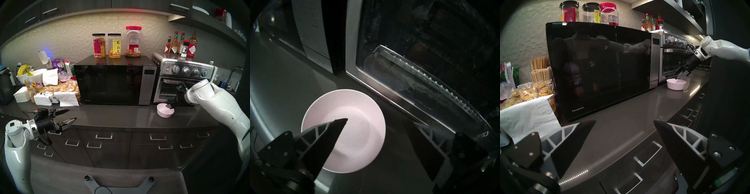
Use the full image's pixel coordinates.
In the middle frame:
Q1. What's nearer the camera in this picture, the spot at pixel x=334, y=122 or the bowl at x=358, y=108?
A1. spot at pixel x=334, y=122

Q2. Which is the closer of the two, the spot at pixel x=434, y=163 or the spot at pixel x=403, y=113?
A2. spot at pixel x=434, y=163

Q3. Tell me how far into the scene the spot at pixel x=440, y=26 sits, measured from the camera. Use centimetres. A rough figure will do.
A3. 6

